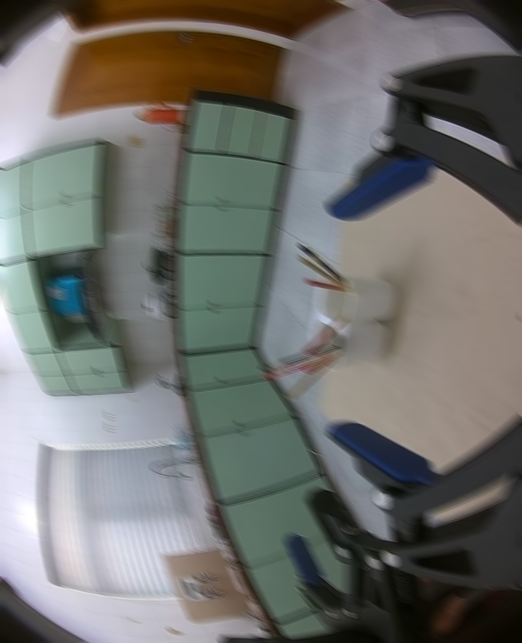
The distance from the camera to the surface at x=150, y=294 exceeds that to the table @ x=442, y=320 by 6.4 ft.
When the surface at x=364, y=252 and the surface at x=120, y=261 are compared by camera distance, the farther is the surface at x=120, y=261.
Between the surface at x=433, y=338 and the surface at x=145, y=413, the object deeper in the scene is the surface at x=145, y=413.
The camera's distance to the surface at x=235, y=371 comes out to 6.8 ft.
